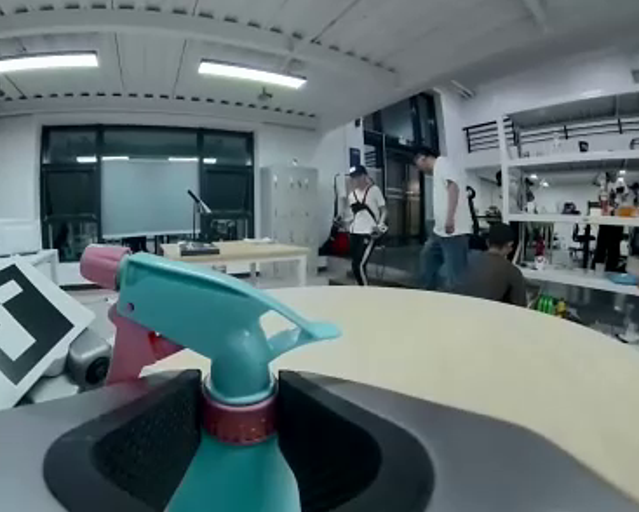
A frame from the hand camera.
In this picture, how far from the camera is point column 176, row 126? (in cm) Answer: 351.2 cm
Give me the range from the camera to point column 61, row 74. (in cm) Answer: 172.1 cm
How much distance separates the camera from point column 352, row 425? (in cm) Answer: 7.0 cm
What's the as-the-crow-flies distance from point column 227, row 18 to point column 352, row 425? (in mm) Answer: 2934 mm
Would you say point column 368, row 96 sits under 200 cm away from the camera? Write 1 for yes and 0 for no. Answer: 0
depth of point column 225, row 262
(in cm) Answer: 156.6 cm
